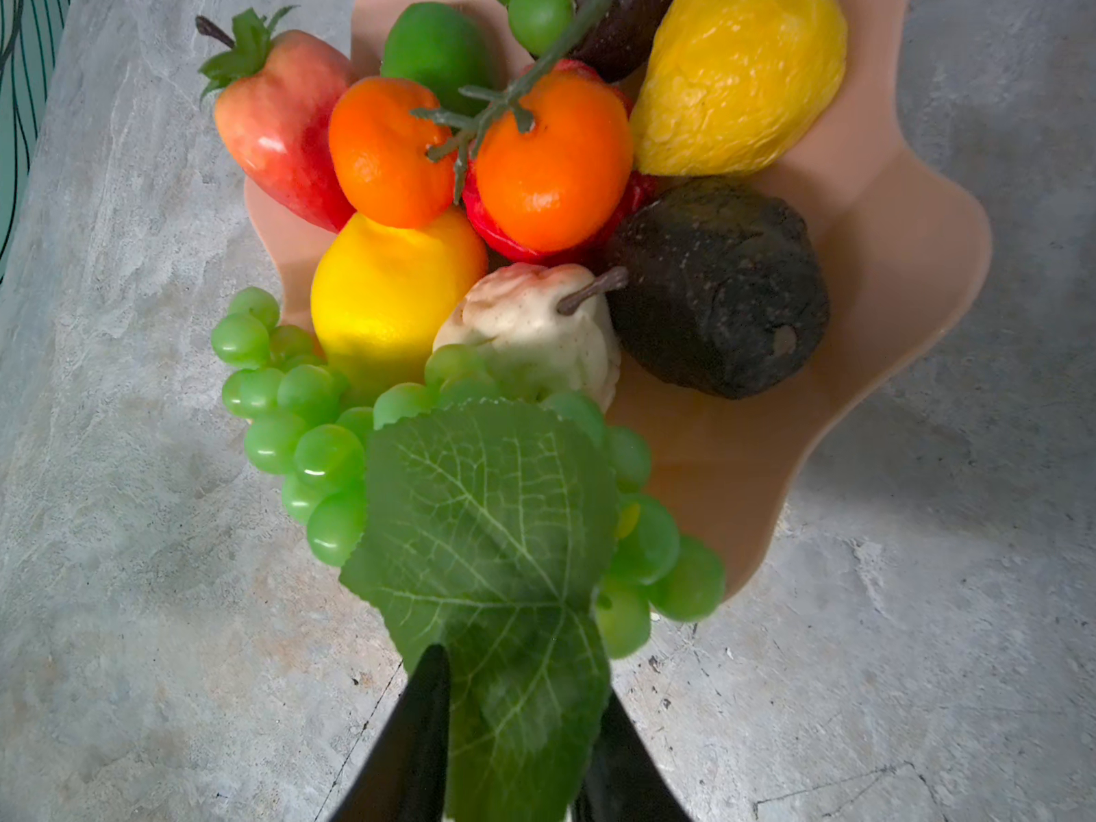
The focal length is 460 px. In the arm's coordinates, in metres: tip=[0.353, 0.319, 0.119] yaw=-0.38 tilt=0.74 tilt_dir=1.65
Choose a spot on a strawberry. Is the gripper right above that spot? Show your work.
Strawberry: pixel (281, 78)
Spot straight below the gripper: (498, 668)
Error right in the image ≈ -0.086 m
Error up in the image ≈ 0.169 m
Image right, in the arm's axes = (cos(yaw), sin(yaw)) = (cos(-0.38), sin(-0.38)) = (0.929, -0.371)
Image up, in the arm's axes = (-sin(yaw), cos(yaw)) = (0.371, 0.929)
Move = error right × image right + error up × image up = -0.086 × (0.929, -0.371) + 0.169 × (0.371, 0.929) = (-0.017, 0.189) m
Goal = tip + move = (0.353, 0.319) + (-0.017, 0.189) = (0.336, 0.508) m
Distance to move = √((-0.017)² + 0.189²) = 0.190 m
Lined up (within 0.02 m)? 0.190 ≥ 0.02, so no
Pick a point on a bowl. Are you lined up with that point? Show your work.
Bowl: pixel (898, 227)
Spot straight below the gripper: (498, 668)
Error right in the image ≈ 0.094 m
Error up in the image ≈ 0.098 m
Image right, in the arm's axes = (cos(yaw), sin(yaw)) = (cos(-0.38), sin(-0.38)) = (0.929, -0.371)
Image up, in the arm's axes = (-sin(yaw), cos(yaw)) = (0.371, 0.929)
Move = error right × image right + error up × image up = 0.094 × (0.929, -0.371) + 0.098 × (0.371, 0.929) = (0.124, 0.056) m
Goal = tip + move = (0.353, 0.319) + (0.124, 0.056) = (0.477, 0.375) m
Distance to move = √(0.124² + 0.056²) = 0.136 m
Lined up (within 0.02 m)? 0.136 ≥ 0.02, so no
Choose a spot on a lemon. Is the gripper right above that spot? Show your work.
Lemon: pixel (747, 61)
Spot straight below the gripper: (498, 668)
Error right in the image ≈ 0.061 m
Error up in the image ≈ 0.139 m
Image right, in the arm's axes = (cos(yaw), sin(yaw)) = (cos(-0.38), sin(-0.38)) = (0.929, -0.371)
Image up, in the arm's axes = (-sin(yaw), cos(yaw)) = (0.371, 0.929)
Move = error right × image right + error up × image up = 0.061 × (0.929, -0.371) + 0.139 × (0.371, 0.929) = (0.108, 0.107) m
Goal = tip + move = (0.353, 0.319) + (0.108, 0.107) = (0.461, 0.426) m
Distance to move = √(0.108² + 0.107²) = 0.152 m
Lined up (within 0.02 m)? 0.152 ≥ 0.02, so no
